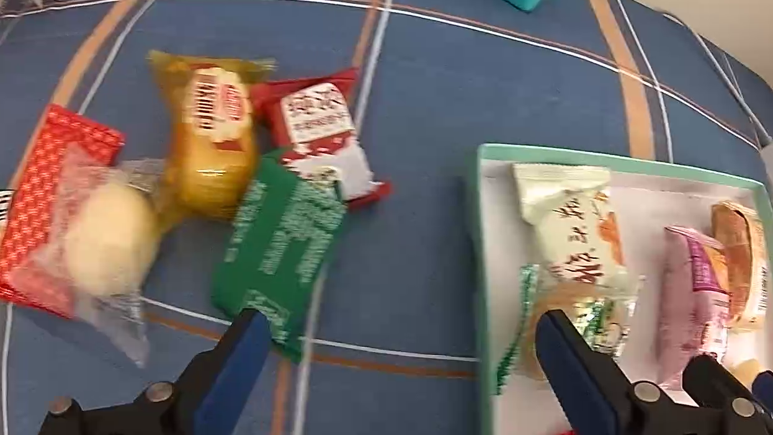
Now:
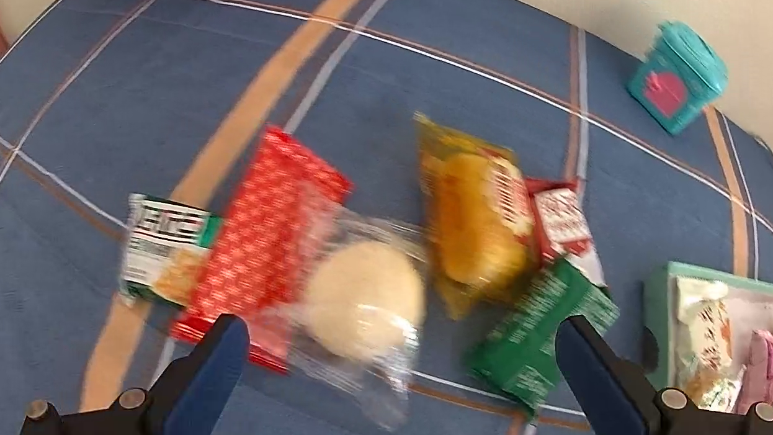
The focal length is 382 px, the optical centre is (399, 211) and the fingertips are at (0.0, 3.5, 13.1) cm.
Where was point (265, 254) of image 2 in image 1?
[43, 214]
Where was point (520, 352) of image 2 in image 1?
[240, 274]
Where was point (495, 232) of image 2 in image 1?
[189, 143]
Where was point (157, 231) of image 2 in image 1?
out of view
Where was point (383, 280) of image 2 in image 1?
[99, 215]
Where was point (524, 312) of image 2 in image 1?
[233, 225]
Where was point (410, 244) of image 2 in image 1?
[139, 177]
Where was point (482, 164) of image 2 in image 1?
[188, 78]
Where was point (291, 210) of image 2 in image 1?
[61, 171]
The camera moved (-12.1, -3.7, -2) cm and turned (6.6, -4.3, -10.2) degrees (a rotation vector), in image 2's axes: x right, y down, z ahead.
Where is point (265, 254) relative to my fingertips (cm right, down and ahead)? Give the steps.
Same point in image 1: (43, 214)
Lens distortion: too large to triangulate
Depth ≈ 18.0 cm
Right of the camera ≈ -6.6 cm
Down from the camera ≈ 2.1 cm
Offset = (right, down, depth) − fingertips = (-6.6, 2.1, 18.0) − (0.0, 3.5, 13.1) = (-6.6, -1.4, 4.9) cm
Between the fingers? no
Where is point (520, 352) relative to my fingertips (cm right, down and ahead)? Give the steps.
Same point in image 1: (240, 274)
Lens distortion: too large to triangulate
Depth ≈ 17.1 cm
Right of the camera ≈ 5.9 cm
Down from the camera ≈ 6.9 cm
Offset = (right, down, depth) − fingertips = (5.9, 6.9, 17.1) − (0.0, 3.5, 13.1) = (5.9, 3.4, 4.0) cm
Between the fingers? no
